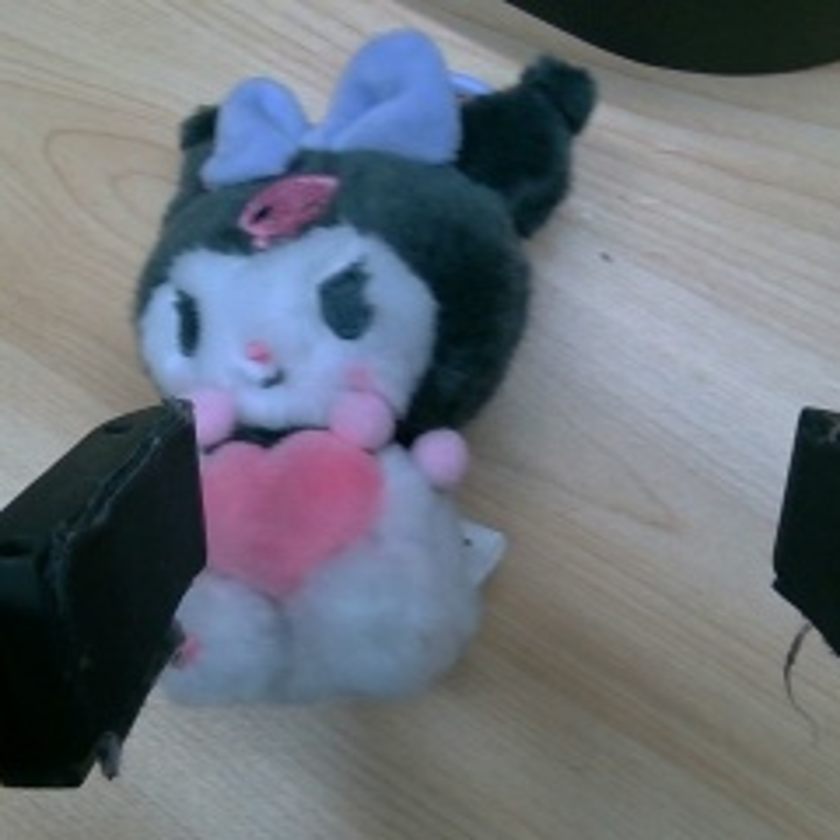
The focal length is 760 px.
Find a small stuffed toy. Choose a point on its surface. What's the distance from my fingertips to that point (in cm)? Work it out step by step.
Where the fingertips would meet: at (485, 478), depth ≈ 11.2 cm
Small stuffed toy: at (337, 281), depth ≈ 12.0 cm
Ahead = object depth − fingertip depth = 12.0 − 11.2 = 0.8 cm
Right of the fingertips ≈ -2.3 cm
Down from the fingertips ≈ -3.0 cm
Total distance = √(ahead² + right² + down²) = √(0.8² + (-2.3)² + (-3.0)²) = 3.9 cm
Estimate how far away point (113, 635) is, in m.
0.074
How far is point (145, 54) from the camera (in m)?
0.191
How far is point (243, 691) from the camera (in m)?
0.115
